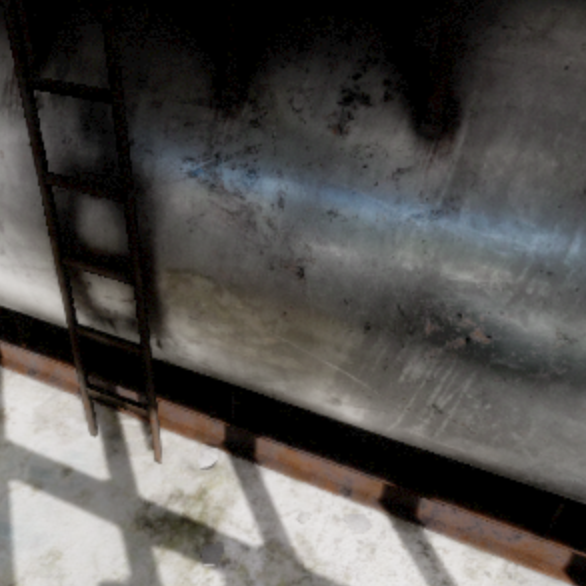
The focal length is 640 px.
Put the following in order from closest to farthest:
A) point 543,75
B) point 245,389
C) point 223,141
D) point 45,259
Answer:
1. point 543,75
2. point 223,141
3. point 45,259
4. point 245,389

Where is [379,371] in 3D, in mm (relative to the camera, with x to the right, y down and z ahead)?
(469, 422, 3753)

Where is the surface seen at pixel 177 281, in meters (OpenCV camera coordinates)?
(-0.73, -0.09, 3.89)

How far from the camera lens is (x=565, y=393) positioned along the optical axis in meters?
3.38

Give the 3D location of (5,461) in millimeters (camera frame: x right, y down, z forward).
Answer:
(-2363, 1351, 5148)

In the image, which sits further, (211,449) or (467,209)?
(211,449)

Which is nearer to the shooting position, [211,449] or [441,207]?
[441,207]

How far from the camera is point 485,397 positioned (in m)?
3.59

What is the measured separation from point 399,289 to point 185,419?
274 cm

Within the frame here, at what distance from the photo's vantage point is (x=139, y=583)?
14.8 ft

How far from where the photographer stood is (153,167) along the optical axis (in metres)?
3.63

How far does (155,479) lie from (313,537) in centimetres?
129

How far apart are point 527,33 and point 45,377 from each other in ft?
15.8

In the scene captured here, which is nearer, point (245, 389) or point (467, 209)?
point (467, 209)

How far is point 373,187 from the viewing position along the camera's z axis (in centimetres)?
331

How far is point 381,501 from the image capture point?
5.11 meters

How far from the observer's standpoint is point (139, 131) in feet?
11.9

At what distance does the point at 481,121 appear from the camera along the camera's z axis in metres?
3.16

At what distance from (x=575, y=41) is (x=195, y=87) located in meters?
1.96

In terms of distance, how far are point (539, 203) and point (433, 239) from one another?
506mm

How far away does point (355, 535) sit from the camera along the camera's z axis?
4.91 m

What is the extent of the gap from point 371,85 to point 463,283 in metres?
1.11

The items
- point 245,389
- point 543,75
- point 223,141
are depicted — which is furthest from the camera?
point 245,389
